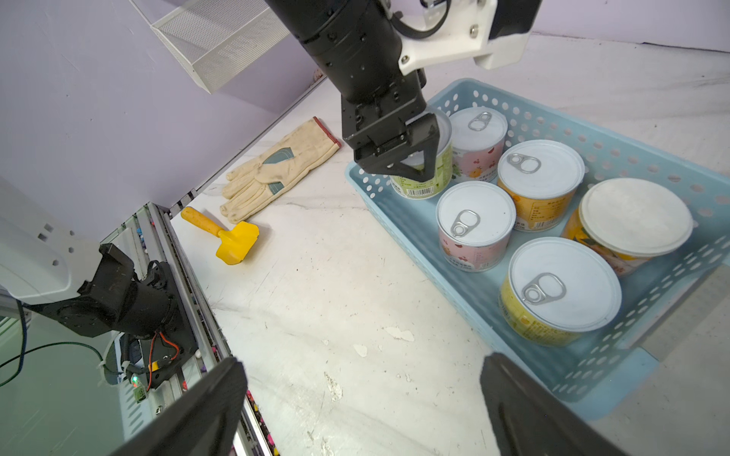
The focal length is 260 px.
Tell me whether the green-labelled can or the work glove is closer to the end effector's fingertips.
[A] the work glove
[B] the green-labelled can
[B] the green-labelled can
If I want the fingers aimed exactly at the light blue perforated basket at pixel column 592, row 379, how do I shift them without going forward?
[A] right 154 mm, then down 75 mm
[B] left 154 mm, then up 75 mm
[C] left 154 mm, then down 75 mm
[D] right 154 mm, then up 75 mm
[A] right 154 mm, then down 75 mm
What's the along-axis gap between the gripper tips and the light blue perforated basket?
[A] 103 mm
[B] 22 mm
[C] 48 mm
[C] 48 mm
